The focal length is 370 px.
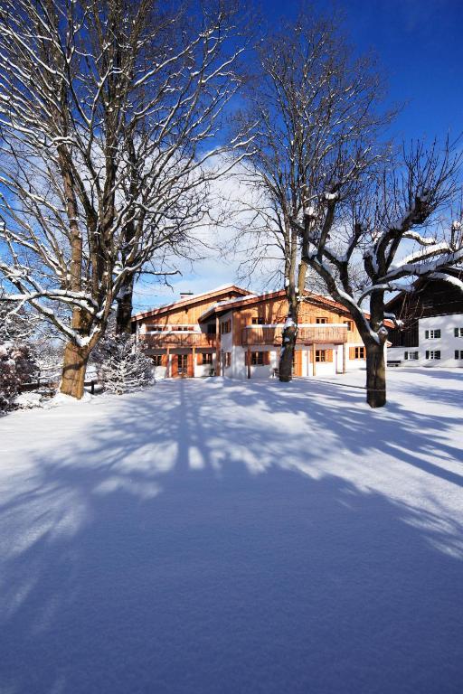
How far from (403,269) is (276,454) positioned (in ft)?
24.7

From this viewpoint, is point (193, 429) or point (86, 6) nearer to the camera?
point (193, 429)

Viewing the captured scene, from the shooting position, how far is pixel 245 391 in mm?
15070

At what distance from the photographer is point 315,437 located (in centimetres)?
692

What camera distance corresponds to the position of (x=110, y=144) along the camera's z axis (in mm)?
11805

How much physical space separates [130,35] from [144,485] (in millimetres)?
12943

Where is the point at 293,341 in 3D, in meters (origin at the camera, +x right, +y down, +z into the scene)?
(3.18, -0.30, 19.16)

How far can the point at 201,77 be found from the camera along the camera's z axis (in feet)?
38.3

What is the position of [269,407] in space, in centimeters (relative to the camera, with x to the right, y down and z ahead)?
(108, 175, 1072)

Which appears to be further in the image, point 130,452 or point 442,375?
point 442,375

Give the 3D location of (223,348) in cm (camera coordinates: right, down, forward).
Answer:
(-57, 10, 2788)

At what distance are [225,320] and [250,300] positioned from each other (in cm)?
321

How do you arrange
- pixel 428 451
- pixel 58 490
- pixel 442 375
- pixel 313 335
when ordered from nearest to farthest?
pixel 58 490 < pixel 428 451 < pixel 442 375 < pixel 313 335

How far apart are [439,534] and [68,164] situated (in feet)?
43.6

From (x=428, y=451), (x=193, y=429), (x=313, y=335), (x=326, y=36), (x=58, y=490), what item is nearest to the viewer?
(x=58, y=490)

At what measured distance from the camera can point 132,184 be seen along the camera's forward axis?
1333 cm

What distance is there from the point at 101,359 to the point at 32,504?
12.7 meters

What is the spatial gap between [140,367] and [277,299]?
12428mm

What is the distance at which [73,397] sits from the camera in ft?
40.3

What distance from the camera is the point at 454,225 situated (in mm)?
10094

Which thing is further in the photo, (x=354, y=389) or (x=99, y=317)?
(x=354, y=389)

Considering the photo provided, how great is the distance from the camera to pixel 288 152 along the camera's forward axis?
17.2 metres

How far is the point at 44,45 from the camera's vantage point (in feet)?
35.6
